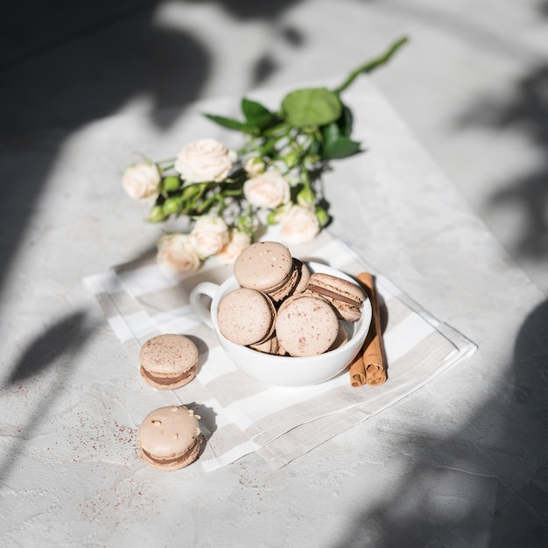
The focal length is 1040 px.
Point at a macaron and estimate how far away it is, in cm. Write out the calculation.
Location: (306, 326)
Opposite edges: (277, 315), (336, 336)
Size in the image = √((336 − 277)² + (336 − 315)²) = 63 px
Physical size ≈ 4.3 cm
Distance from the camera = focal length × physical size / size in the image = 1040 × 4.3 / 63 = 71.0 cm
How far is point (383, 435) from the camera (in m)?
0.742
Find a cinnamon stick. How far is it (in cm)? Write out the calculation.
Location: (373, 337)
Opposite edges: (368, 272), (376, 384)
Size in the image = √((376 − 368)² + (384 − 272)²) = 112 px
Physical size ≈ 8.3 cm
Distance from the camera = focal length × physical size / size in the image = 1040 × 8.3 / 112 = 77.1 cm
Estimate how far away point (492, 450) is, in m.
0.732
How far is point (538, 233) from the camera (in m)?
0.997
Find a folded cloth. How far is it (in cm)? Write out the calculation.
Location: (257, 401)
Opposite edges: (115, 333), (470, 354)
Size in the image = √((470 − 115)² + (354 − 333)²) = 356 px
Physical size ≈ 26.4 cm
Distance from the camera = focal length × physical size / size in the image = 1040 × 26.4 / 356 = 77.1 cm
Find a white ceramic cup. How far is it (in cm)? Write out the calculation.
Location: (281, 363)
Opposite edges: (192, 305), (353, 358)
Size in the image = √((353 − 192)² + (358 − 305)²) = 169 px
Physical size ≈ 11.9 cm
Distance from the camera = focal length × physical size / size in the image = 1040 × 11.9 / 169 = 73.2 cm
